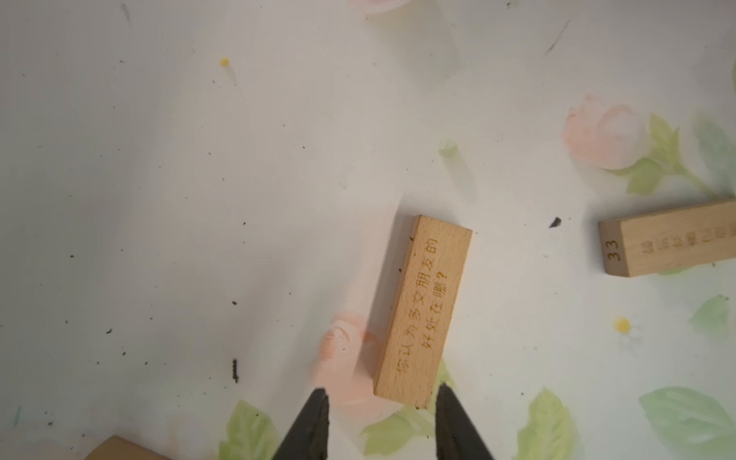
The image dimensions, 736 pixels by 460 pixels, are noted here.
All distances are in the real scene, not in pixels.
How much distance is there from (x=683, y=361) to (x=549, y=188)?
0.10m

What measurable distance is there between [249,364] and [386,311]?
0.07 metres

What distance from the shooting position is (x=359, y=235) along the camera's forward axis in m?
0.15

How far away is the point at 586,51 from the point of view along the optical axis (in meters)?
0.16

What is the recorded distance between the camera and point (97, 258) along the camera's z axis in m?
0.15

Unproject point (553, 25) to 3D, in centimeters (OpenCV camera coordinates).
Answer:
(9.4, -9.6, 15.6)

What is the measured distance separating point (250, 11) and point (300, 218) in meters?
0.10

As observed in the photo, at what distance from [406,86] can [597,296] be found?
0.442 feet

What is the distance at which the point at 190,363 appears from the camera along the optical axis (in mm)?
153

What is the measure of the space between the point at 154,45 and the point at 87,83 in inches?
1.36

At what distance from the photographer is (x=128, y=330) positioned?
6.06 inches

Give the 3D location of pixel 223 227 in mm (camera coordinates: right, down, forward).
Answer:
(-67, -1, 155)

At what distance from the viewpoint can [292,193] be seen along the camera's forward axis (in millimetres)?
155

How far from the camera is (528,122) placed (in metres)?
0.15

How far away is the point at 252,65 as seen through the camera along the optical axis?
0.514ft

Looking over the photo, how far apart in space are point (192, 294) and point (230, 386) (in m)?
0.04

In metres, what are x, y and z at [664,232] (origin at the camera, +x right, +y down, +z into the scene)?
(0.134, 0.001, 0.140)

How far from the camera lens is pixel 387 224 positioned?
155 millimetres
